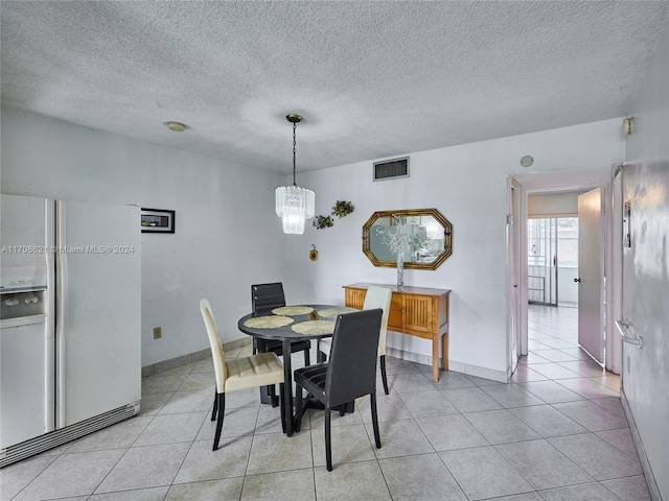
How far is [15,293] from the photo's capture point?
2.12 m

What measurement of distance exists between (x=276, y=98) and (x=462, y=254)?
239 centimetres

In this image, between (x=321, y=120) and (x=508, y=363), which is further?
(x=508, y=363)

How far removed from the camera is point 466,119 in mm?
2721

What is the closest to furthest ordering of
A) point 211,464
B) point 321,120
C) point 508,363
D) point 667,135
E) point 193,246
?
point 667,135 → point 211,464 → point 321,120 → point 508,363 → point 193,246

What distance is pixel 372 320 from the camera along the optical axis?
210 centimetres

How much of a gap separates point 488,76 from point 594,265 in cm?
301

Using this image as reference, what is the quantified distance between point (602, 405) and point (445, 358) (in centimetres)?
131

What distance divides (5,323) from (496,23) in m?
3.20

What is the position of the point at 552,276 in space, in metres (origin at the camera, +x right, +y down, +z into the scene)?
(4.67, 0.55, 7.00)

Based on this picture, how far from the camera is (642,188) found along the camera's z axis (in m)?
1.96

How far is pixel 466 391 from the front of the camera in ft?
9.83

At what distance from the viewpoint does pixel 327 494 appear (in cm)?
176

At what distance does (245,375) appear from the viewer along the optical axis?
226 centimetres

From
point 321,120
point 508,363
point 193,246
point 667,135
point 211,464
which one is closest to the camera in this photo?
point 667,135

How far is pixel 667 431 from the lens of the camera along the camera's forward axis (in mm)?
1458

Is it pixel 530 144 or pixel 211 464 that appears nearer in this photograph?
pixel 211 464

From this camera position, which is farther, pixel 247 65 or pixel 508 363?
pixel 508 363

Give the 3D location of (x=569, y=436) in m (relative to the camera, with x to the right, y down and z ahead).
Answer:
(1.63, 1.30, 2.27)

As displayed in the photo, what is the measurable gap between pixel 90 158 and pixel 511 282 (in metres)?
4.22

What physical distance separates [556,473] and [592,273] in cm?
279

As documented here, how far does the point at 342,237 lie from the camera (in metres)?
4.41

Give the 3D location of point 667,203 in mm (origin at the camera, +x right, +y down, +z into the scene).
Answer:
(1514, -216, 1486)
